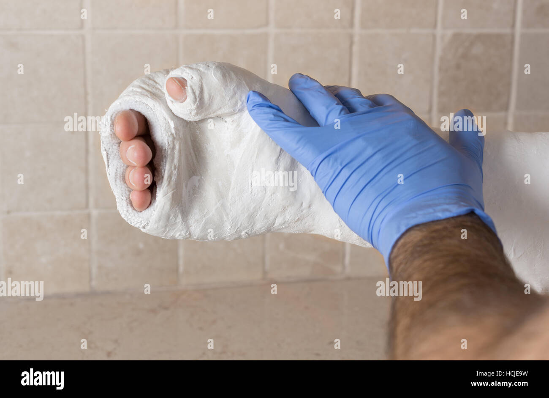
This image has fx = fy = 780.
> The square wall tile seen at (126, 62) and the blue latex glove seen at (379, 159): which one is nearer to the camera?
The blue latex glove
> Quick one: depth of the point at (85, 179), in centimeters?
93 cm
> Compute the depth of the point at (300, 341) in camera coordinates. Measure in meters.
0.85 m
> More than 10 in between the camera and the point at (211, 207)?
Yep
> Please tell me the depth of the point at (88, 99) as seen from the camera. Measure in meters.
0.91 m
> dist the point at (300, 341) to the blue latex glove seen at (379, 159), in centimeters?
36 cm
